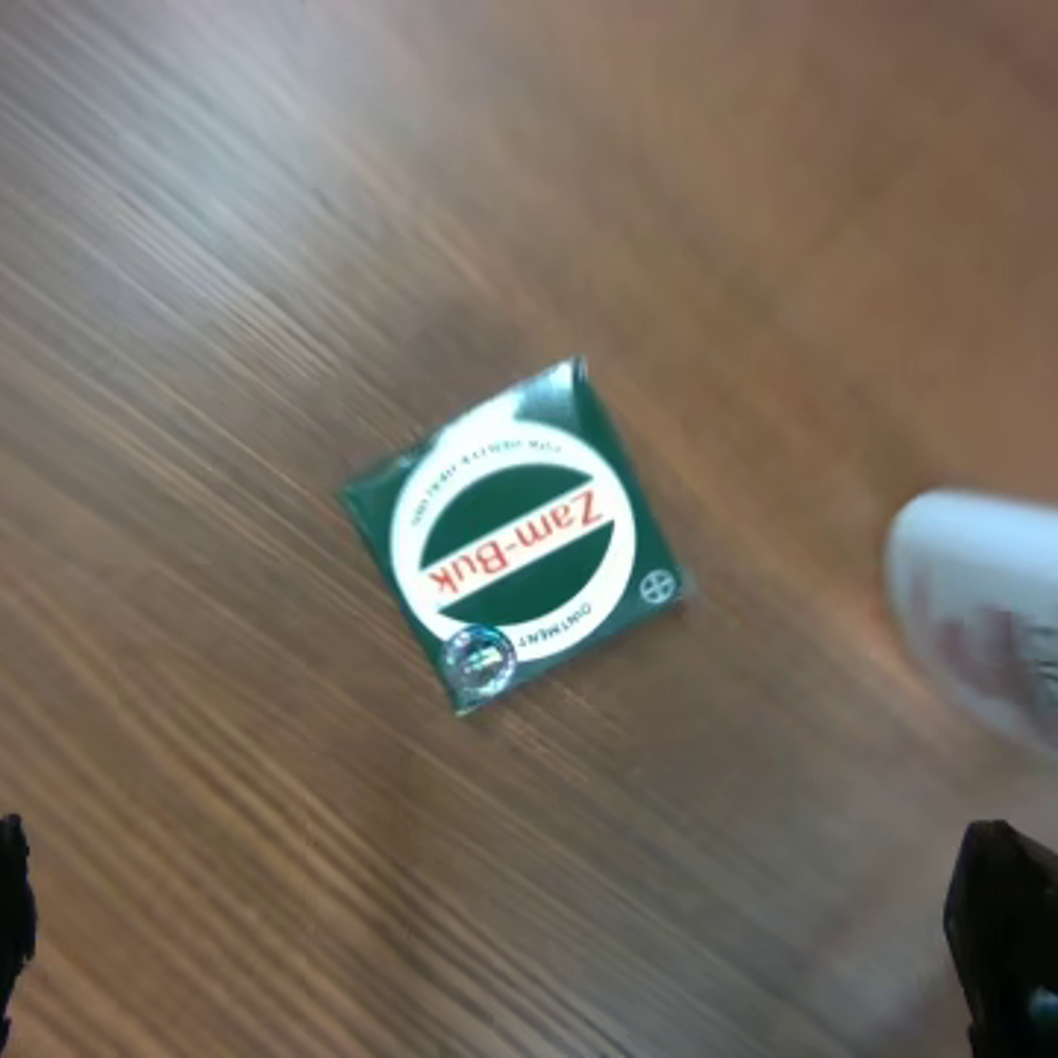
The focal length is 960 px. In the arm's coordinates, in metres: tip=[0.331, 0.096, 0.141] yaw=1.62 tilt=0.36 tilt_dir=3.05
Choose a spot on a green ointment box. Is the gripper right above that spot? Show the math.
Green ointment box: at (504, 518)
Going straight down, the gripper lands at: (467, 617)
Offset right in the picture ≈ 0.008 m
Offset up in the picture ≈ 0.024 m
Picture right, in the arm's axes = (cos(yaw), sin(yaw)) = (cos(1.62), sin(1.62)) = (-0.049, 0.999)
Picture up, in the arm's axes = (-sin(yaw), cos(yaw)) = (-0.999, -0.049)
Move = offset right · picture right + offset up · picture up = 0.008 · (-0.049, 0.999) + 0.024 · (-0.999, -0.049) = (-0.024, 0.007) m
Goal = tip + move = (0.331, 0.096) + (-0.024, 0.007) = (0.307, 0.103) m
Length of the move = √((-0.024)² + 0.007²) = 0.025 m
Lined up (within 0.02 m)? 0.025 ≥ 0.02, so no
